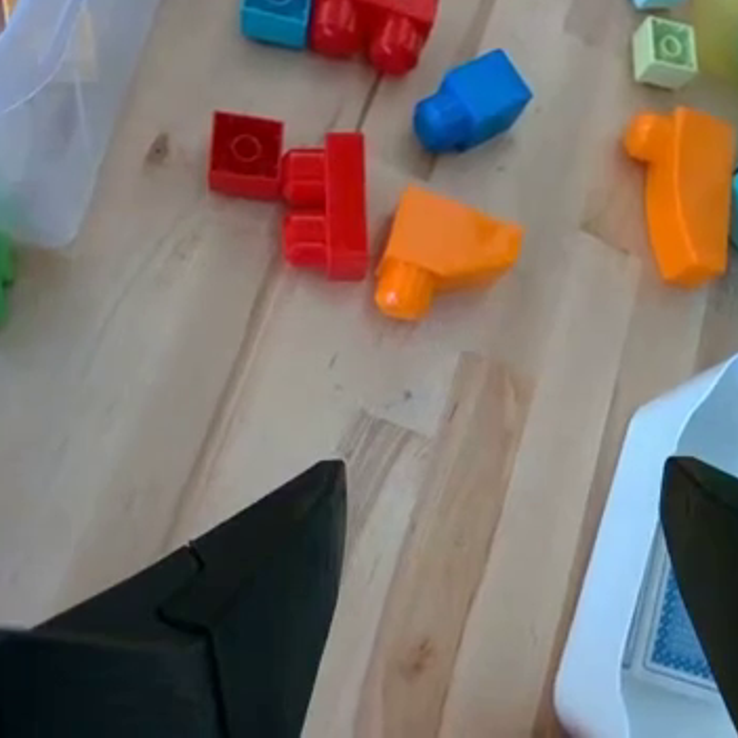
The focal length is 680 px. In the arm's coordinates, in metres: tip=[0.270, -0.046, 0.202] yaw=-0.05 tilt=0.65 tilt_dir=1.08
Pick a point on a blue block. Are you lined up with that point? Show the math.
Blue block: at (467, 114)
Spot straight below the gripper: (326, 510)
Error right in the picture ≈ 0.058 m
Error up in the picture ≈ 0.196 m
Picture right, in the arm's axes = (cos(yaw), sin(yaw)) = (cos(-0.05), sin(-0.05)) = (0.999, -0.050)
Picture up, in the arm's axes = (-sin(yaw), cos(yaw)) = (0.050, 0.999)
Move = error right × picture right + error up × picture up = 0.058 × (0.999, -0.050) + 0.196 × (0.050, 0.999) = (0.068, 0.193) m
Target = tip + move = (0.270, -0.046) + (0.068, 0.193) = (0.338, 0.147) m
Length of the move = √(0.068² + 0.193²) = 0.205 m
Lined up (within 0.02 m)? 0.205 ≥ 0.02, so no
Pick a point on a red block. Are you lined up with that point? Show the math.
Red block: at (322, 171)
Spot straight below the gripper: (326, 510)
Error right in the picture ≈ -0.012 m
Error up in the picture ≈ 0.156 m
Picture right, in the arm's axes = (cos(yaw), sin(yaw)) = (cos(-0.05), sin(-0.05)) = (0.999, -0.050)
Picture up, in the arm's axes = (-sin(yaw), cos(yaw)) = (0.050, 0.999)
Move = error right × picture right + error up × picture up = -0.012 × (0.999, -0.050) + 0.156 × (0.050, 0.999) = (-0.004, 0.156) m
Target = tip + move = (0.270, -0.046) + (-0.004, 0.156) = (0.266, 0.110) m
Length of the move = √((-0.004)² + 0.156²) = 0.156 m
Lined up (within 0.02 m)? 0.156 ≥ 0.02, so no
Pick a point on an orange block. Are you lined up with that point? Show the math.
Orange block: at (682, 141)
Spot straight below the gripper: (326, 510)
Error right in the picture ≈ 0.186 m
Error up in the picture ≈ 0.204 m
Picture right, in the arm's axes = (cos(yaw), sin(yaw)) = (cos(-0.05), sin(-0.05)) = (0.999, -0.050)
Picture up, in the arm's axes = (-sin(yaw), cos(yaw)) = (0.050, 0.999)
Move = error right × picture right + error up × picture up = 0.186 × (0.999, -0.050) + 0.204 × (0.050, 0.999) = (0.196, 0.194) m
Target = tip + move = (0.270, -0.046) + (0.196, 0.194) = (0.466, 0.148) m
Length of the move = √(0.196² + 0.194²) = 0.276 m
Lined up (within 0.02 m)? 0.276 ≥ 0.02, so no
